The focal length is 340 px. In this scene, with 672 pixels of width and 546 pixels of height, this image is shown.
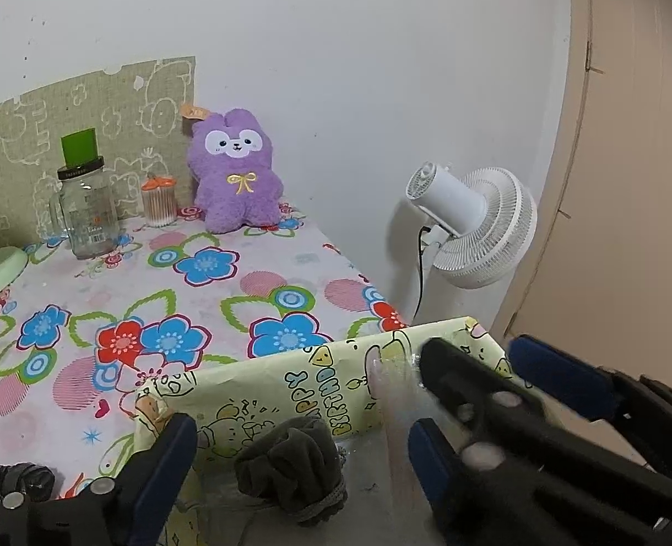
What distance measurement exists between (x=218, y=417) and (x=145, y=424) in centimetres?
4.4

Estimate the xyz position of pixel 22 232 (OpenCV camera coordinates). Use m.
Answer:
(-0.565, -0.107, 0.424)

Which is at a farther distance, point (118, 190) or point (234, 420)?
point (118, 190)

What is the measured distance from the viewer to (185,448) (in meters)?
0.09

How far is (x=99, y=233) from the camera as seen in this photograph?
393 mm

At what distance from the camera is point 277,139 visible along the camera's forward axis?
0.60 meters

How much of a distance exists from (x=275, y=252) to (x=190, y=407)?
1.045 feet

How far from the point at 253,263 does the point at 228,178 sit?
0.15 meters

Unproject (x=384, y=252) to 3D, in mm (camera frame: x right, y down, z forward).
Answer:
(126, -54, 871)

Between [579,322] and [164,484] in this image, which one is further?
[579,322]

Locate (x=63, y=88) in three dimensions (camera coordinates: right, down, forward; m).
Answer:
(-0.425, -0.335, 0.360)

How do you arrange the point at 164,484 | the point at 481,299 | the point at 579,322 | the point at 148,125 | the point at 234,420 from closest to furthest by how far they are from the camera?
the point at 164,484 < the point at 234,420 < the point at 148,125 < the point at 579,322 < the point at 481,299

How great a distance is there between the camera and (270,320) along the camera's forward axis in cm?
32.5

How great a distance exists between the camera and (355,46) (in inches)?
22.12

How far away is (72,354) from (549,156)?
1281 millimetres

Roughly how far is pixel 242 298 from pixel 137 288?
13.2 cm

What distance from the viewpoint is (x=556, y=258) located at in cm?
97.0

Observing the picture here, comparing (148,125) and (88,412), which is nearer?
(88,412)

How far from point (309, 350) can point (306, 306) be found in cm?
19.4

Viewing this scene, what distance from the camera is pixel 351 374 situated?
6.81 inches

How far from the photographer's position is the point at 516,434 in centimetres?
5.8

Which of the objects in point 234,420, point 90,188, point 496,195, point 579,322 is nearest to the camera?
point 234,420

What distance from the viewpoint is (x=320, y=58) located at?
0.55 metres
